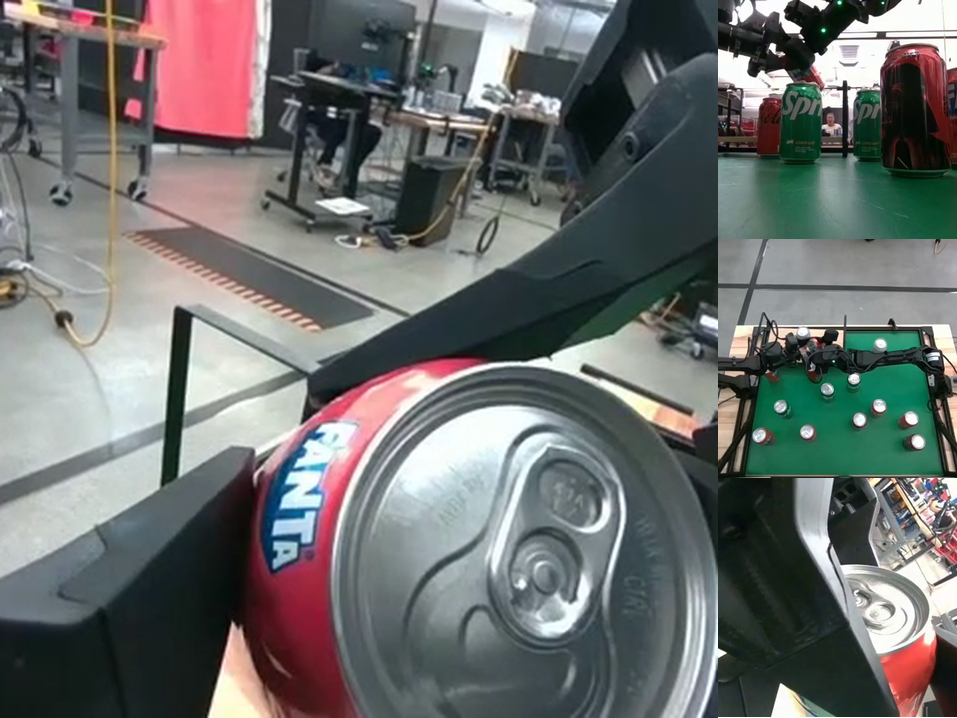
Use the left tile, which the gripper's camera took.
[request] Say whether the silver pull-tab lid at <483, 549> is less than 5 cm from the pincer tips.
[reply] Yes
